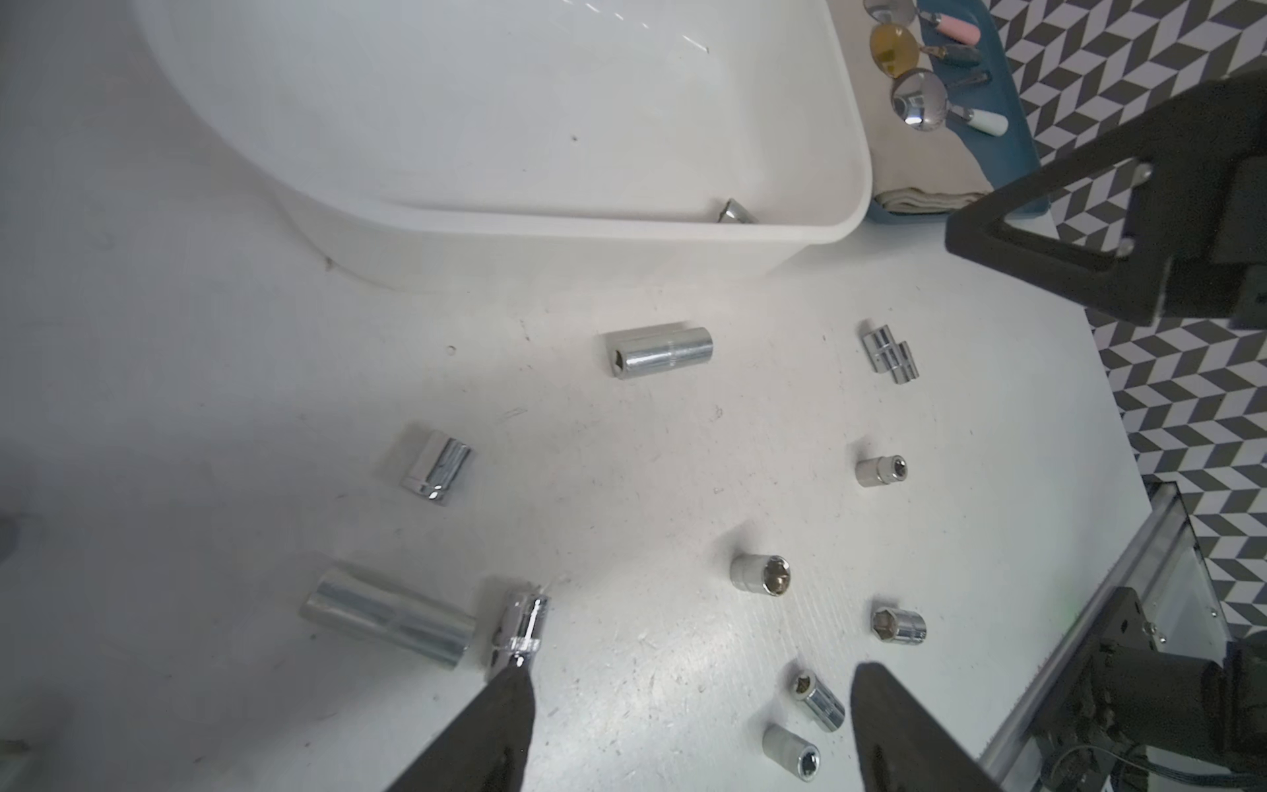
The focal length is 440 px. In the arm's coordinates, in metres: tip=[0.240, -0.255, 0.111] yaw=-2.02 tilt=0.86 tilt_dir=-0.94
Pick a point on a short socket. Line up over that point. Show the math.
Short socket: at (519, 628)
Where the gripper would land: (550, 611)
Gap right in the image ≈ -0.013 m
Gap up in the image ≈ -0.002 m
Image right, in the arm's axes = (cos(yaw), sin(yaw)) = (cos(-2.02), sin(-2.02)) = (-0.434, -0.901)
Image up, in the arm's axes = (-sin(yaw), cos(yaw)) = (0.901, -0.434)
Move = gap right × image right + gap up × image up = -0.013 × (-0.434, -0.901) + (-0.002) × (0.901, -0.434) = (0.004, 0.013) m
Target = tip + move = (0.240, -0.255) + (0.004, 0.013) = (0.244, -0.242) m
Distance to move = √(0.004² + 0.013²) = 0.014 m
Lined up to begin with (within 0.02 m)? 0.014 < 0.02, so yes
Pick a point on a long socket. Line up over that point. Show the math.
Long socket: at (387, 622)
Where the gripper would land: (550, 611)
Gap right in the image ≈ -0.053 m
Gap up in the image ≈ 0.002 m
Image right, in the arm's axes = (cos(yaw), sin(yaw)) = (cos(-2.02), sin(-2.02)) = (-0.434, -0.901)
Image up, in the arm's axes = (-sin(yaw), cos(yaw)) = (0.901, -0.434)
Move = gap right × image right + gap up × image up = -0.053 × (-0.434, -0.901) + 0.002 × (0.901, -0.434) = (0.025, 0.047) m
Target = tip + move = (0.240, -0.255) + (0.025, 0.047) = (0.265, -0.208) m
Distance to move = √(0.025² + 0.047²) = 0.053 m
Lined up to begin with (within 0.02 m)? 0.053 ≥ 0.02, so no
